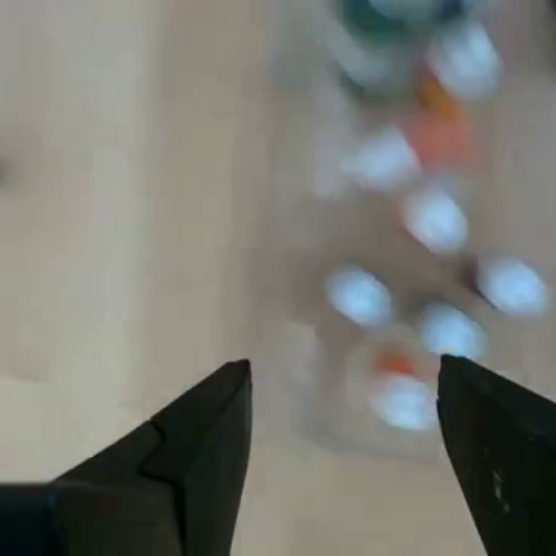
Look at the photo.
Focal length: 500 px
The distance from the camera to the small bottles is 20.7 centimeters.
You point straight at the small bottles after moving 4.7 centimeters right and 0.9 centimeters up.
